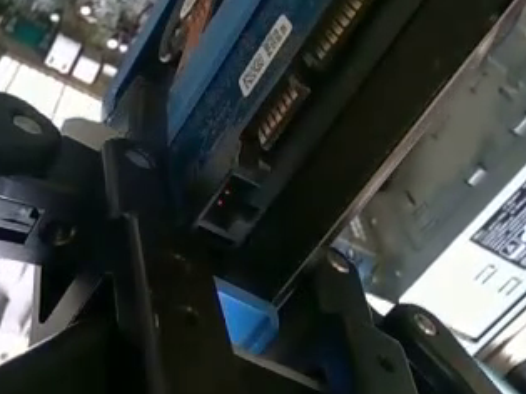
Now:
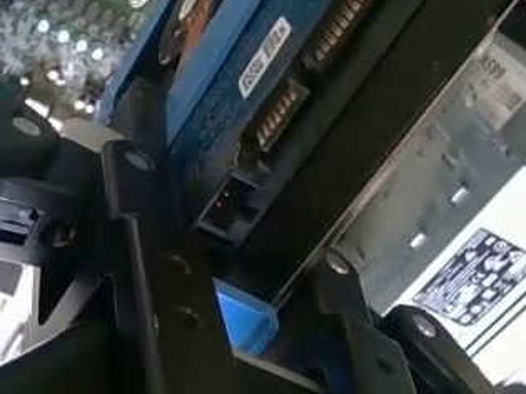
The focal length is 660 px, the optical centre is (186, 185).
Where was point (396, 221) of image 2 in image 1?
[448, 162]
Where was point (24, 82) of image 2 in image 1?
[54, 19]
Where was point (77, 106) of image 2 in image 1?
[110, 45]
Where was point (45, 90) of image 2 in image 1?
[76, 29]
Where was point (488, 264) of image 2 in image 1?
out of view
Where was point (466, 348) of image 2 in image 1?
out of view
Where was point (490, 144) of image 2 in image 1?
out of view
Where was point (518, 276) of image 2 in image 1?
out of view
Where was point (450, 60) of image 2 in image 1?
on the gripper
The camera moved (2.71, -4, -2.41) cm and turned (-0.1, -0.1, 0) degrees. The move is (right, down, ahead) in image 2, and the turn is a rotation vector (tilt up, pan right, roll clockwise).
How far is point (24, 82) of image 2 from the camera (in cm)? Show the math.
In image 1: (54, 19)
Lens distortion: small
Without the rotation = (54, 19) rotated by (0.1, 0.1, 0) degrees = (55, 18)
Shift in y = 18 - 82 = -64 px
Pixels from centre = 18 - 185 = -167 px
Depth = (focal length · move down - pixels from centre · move ahead) / shift = (660 · (-4) - (-167) · (-2.41)) / (-64) = (-2640 - 402.47) / (-64) = -3042.47 / (-64) = 47.5 cm
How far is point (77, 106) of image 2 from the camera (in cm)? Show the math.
In image 1: (110, 45)
Lens distortion: small
Without the rotation = (110, 45) rotated by (0.1, 0.1, 0) degrees = (111, 44)
Shift in y = 44 - 106 = -62 px
Pixels from centre = 44 - 185 = -141 px
Depth = (focal length · move down - pixels from centre · move ahead) / shift = (660 · (-4) - (-141) · (-2.41)) / (-62) = (-2640 - 339.81) / (-62) = -2979.81 / (-62) = 48.1 cm
